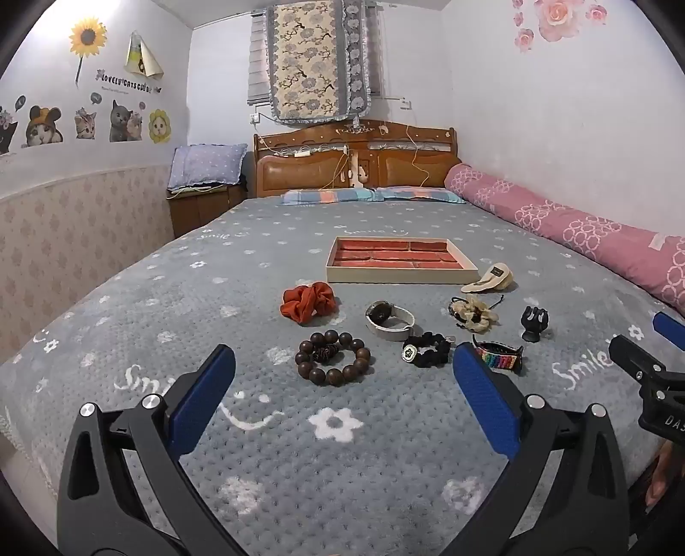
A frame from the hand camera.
Operator: Depth estimate for pixel column 461, row 76, please. A rough figure will do.
Robot: 164cm
Operator: Give me the range from the camera to pixel column 299, row 427. A rough figure will do.
Robot: 22cm
Operator: Is pixel column 448, row 140 located more distant from the camera compared to pixel column 518, row 208? (Y/N)
Robot: Y
Operator: What is the depth value of pixel column 296, row 331? A rough figure will do.
Robot: 39cm
